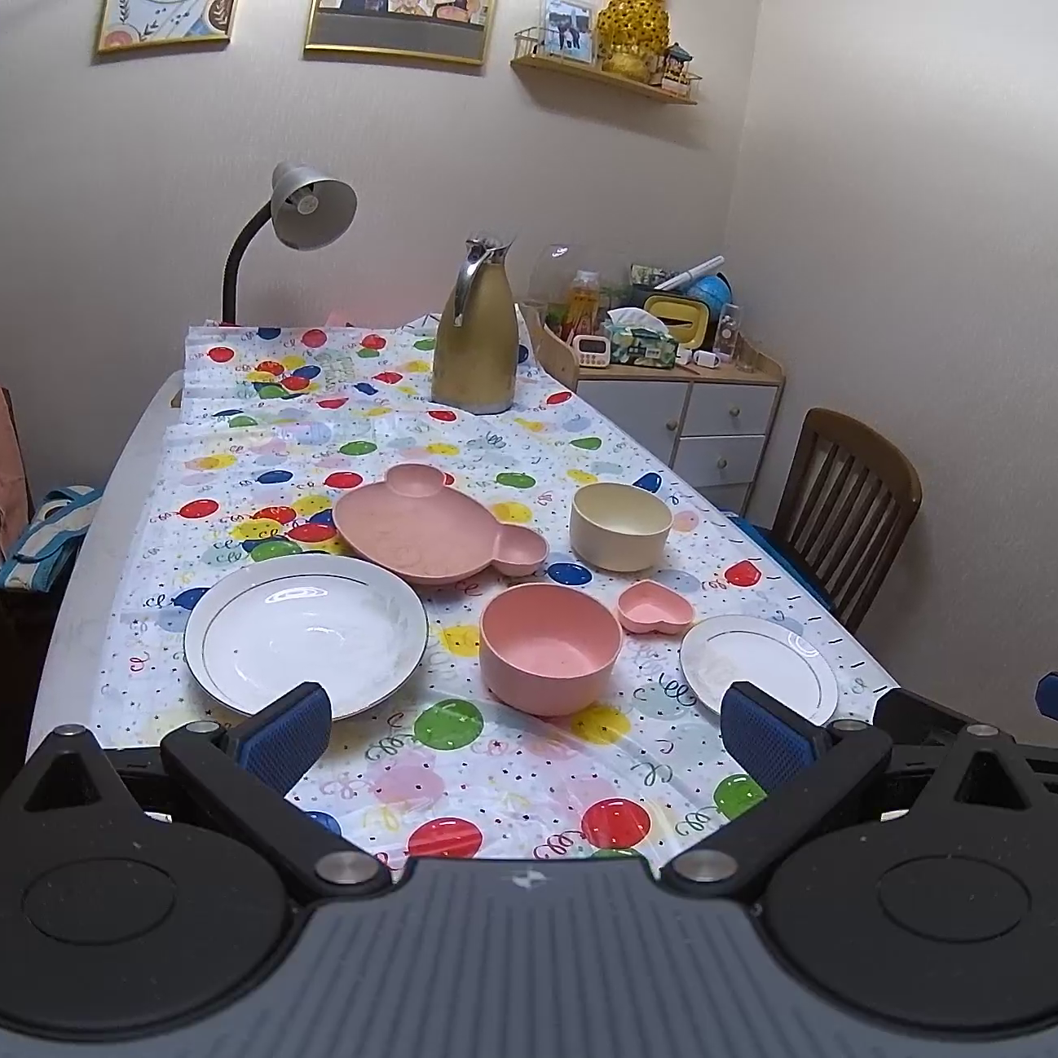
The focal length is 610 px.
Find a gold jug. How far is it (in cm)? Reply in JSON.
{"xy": [477, 346], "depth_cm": 91.8}
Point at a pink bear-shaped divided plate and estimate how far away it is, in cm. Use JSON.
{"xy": [409, 522], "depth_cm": 66.4}
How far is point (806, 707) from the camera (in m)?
0.491
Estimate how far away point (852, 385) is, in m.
1.199
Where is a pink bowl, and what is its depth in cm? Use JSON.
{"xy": [549, 644], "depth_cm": 51.6}
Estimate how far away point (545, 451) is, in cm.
86.9
